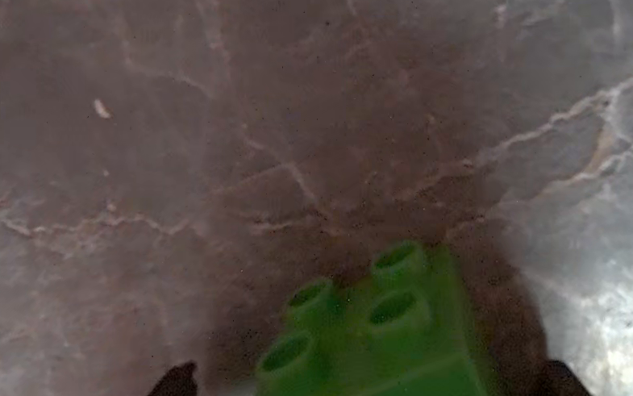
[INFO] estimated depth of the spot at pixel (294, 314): 9.4cm
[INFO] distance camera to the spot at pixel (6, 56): 10.2cm
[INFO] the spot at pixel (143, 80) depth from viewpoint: 9.9cm
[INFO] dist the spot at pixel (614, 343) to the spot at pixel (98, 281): 9.4cm
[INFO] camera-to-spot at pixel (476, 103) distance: 9.0cm
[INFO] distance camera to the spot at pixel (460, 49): 8.7cm
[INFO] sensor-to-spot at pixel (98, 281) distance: 11.2cm
